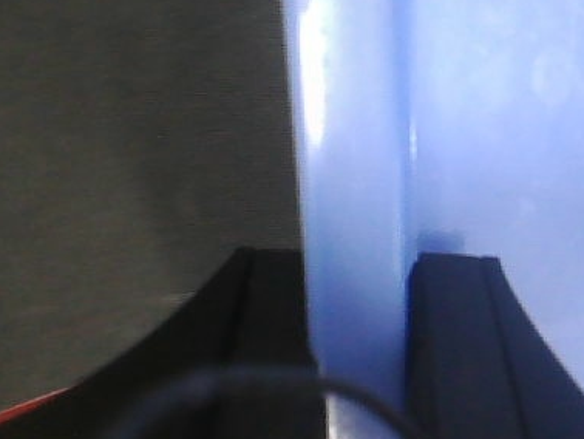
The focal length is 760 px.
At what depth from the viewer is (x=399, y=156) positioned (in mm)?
102

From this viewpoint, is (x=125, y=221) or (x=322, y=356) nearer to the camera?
(x=322, y=356)

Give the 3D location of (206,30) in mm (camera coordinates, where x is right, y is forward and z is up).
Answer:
(-34, 303, 76)

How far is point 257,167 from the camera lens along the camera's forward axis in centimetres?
30.8

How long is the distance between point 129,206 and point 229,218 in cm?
4.0

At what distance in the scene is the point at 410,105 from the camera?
126mm

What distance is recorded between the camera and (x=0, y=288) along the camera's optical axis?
0.319 meters

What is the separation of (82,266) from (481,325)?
9.80 inches

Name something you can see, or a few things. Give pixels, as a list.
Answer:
- thin black cable (183, 385)

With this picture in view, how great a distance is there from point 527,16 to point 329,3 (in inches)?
1.65

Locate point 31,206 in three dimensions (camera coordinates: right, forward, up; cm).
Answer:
(-10.2, 31.3, 0.6)

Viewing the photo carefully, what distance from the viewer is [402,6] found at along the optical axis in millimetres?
117

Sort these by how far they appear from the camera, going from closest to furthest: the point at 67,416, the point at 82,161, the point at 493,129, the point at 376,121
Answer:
the point at 67,416, the point at 376,121, the point at 493,129, the point at 82,161

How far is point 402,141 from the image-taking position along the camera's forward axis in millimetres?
110

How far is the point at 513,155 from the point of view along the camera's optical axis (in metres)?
0.128

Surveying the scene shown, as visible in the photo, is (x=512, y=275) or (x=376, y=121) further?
(x=512, y=275)

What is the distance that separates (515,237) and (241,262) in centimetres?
5.4

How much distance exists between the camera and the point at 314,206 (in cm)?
9.9
